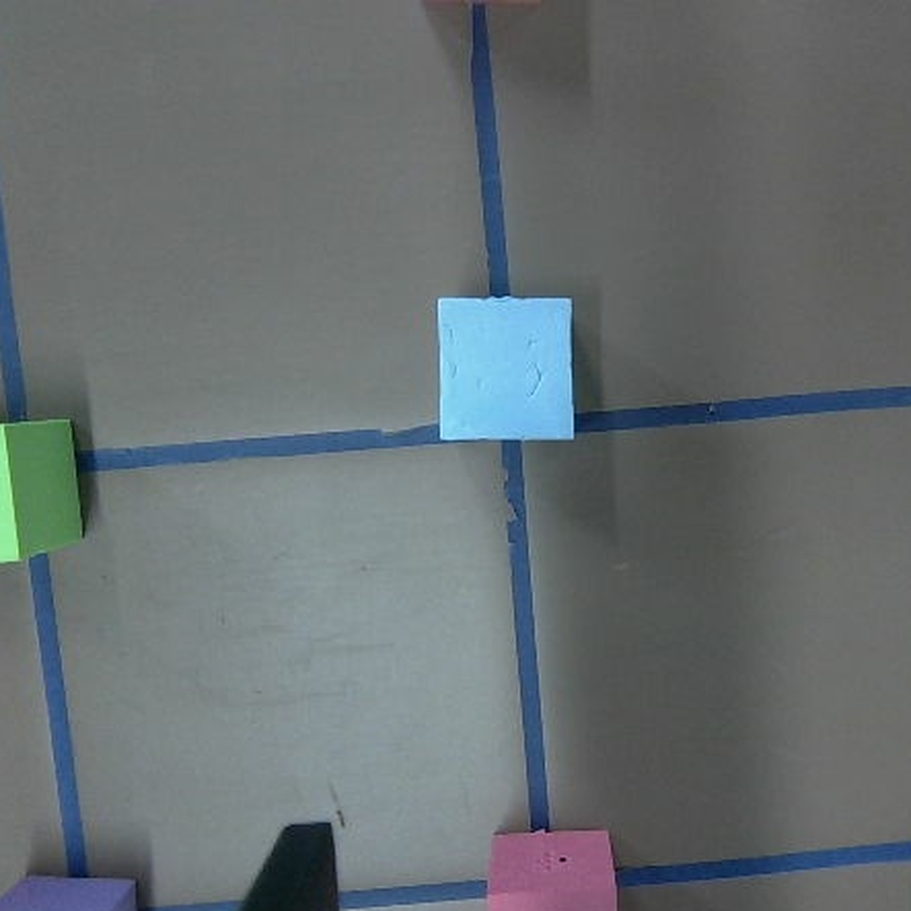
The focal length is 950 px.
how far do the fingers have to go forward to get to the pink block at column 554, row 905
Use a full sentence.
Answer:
Counting only the direction the gripper points, the pink block at column 554, row 905 is ahead of the jaw tips by 0.261 metres.
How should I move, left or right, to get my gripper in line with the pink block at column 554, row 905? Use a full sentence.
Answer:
For alignment with the pink block at column 554, row 905, the direction of travel is left.
